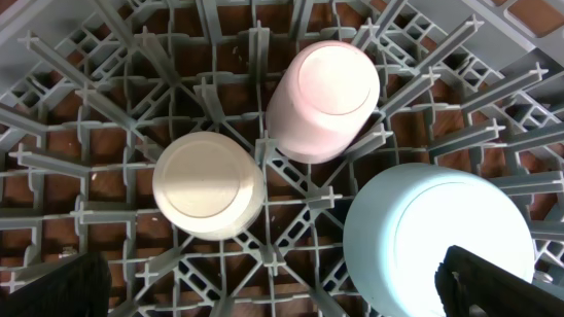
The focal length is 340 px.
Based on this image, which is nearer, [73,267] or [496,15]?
[73,267]

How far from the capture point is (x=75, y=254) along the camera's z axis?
0.879 ft

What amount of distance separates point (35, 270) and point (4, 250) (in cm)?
10.5

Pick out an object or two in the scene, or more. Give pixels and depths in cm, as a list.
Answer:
- small light-blue bowl (436, 245): 20.0 cm
- white cup (204, 186): 18.6 cm
- pale pink cup (322, 102): 20.1 cm

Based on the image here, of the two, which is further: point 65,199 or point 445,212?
point 65,199

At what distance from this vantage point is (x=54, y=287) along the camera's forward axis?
7.0cm

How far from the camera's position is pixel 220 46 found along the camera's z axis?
0.309 metres

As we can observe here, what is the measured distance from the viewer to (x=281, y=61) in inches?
12.23

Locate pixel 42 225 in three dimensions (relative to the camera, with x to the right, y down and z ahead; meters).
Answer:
(-0.202, 0.057, 0.273)

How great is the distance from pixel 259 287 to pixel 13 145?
0.245 meters

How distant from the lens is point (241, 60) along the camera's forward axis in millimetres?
312

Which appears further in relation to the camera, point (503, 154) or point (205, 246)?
point (503, 154)

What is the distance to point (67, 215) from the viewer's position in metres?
0.264

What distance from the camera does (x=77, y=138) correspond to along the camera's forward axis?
0.939 feet

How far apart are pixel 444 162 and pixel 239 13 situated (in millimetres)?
236

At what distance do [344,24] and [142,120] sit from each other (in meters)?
0.209

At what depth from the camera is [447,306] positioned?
94 mm

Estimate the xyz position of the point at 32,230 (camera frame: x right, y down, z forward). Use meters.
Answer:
(-0.201, 0.058, 0.260)
